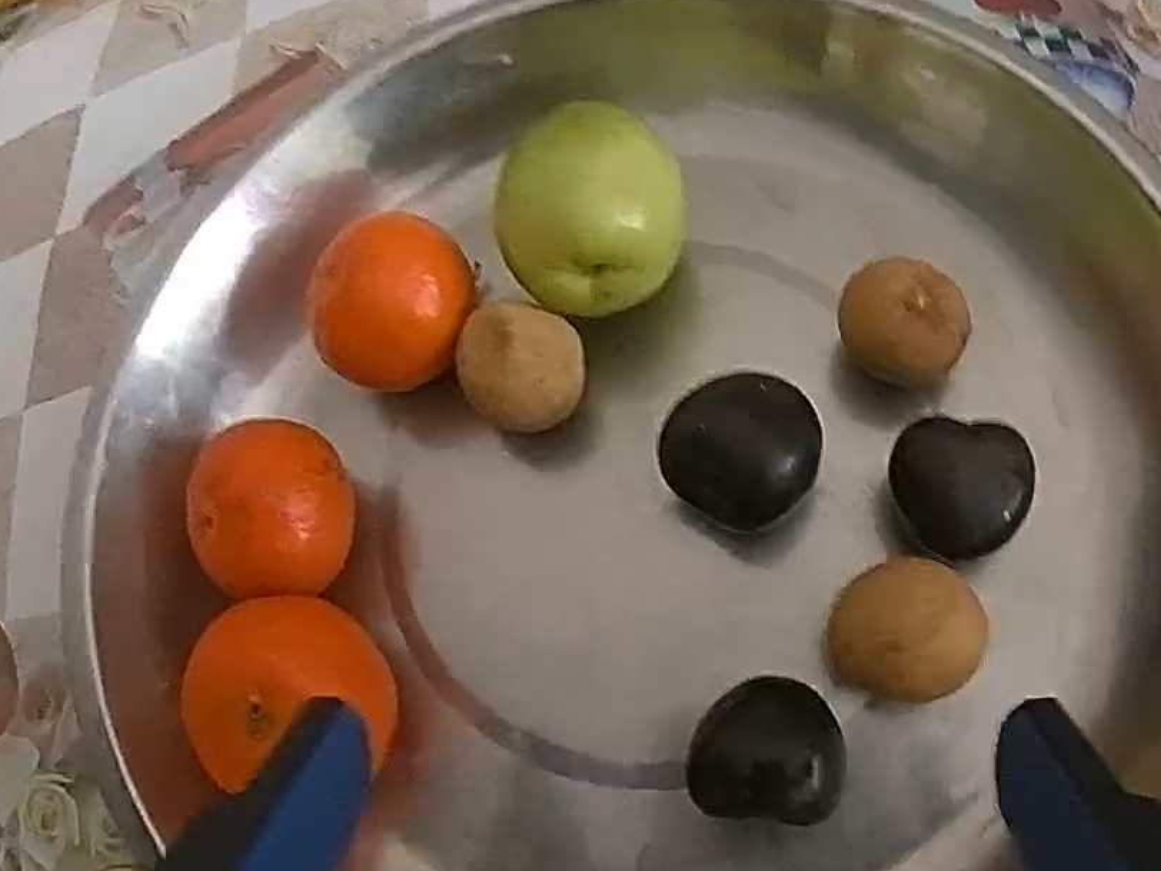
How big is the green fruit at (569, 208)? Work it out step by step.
Actual size: about 3.6 cm
Endpoints: (495, 208), (685, 208)
Apparent size = 685 - 495 = 190 px
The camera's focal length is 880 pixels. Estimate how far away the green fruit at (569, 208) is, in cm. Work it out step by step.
Distance = focal length * actual size / apparent size = 880 * 3.6 / 190 = 16.7 cm
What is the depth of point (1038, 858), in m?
0.093
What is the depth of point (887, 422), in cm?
17.0
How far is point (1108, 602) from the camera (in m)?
0.149
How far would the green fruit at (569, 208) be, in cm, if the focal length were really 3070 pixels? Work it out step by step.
Distance = focal length * actual size / apparent size = 3070 * 3.6 / 190 = 58.2 cm
